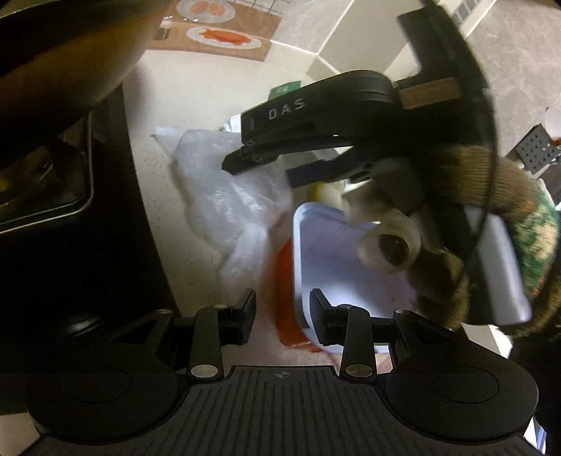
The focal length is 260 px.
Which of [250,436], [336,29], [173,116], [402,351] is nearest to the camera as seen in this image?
[250,436]

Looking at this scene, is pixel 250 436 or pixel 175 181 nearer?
pixel 250 436

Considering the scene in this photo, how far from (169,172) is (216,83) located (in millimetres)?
226

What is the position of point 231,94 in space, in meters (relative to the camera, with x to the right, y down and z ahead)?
(-0.077, -0.214, 0.363)

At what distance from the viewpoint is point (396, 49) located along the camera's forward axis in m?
0.408

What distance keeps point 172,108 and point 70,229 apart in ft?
0.674

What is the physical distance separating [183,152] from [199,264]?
0.359ft

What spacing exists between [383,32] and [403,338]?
60.4cm

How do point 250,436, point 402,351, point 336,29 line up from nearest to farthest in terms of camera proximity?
point 250,436
point 402,351
point 336,29

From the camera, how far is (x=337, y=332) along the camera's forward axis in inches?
4.02

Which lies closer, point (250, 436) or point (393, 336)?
point (250, 436)

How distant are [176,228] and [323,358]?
0.160 metres

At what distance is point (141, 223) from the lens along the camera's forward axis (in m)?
0.185

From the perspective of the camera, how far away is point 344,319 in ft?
0.335

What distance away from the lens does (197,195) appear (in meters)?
0.222

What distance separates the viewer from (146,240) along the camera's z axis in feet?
0.589

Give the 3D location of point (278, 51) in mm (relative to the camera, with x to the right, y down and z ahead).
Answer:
(-7, -412, 497)

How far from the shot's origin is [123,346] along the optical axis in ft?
0.208

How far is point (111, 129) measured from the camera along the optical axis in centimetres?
21.6

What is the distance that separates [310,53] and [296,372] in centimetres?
68.4

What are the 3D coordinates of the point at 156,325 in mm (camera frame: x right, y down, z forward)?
(-43, 32, 79)

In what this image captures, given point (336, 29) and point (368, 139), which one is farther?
point (336, 29)

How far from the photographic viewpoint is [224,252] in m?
0.211
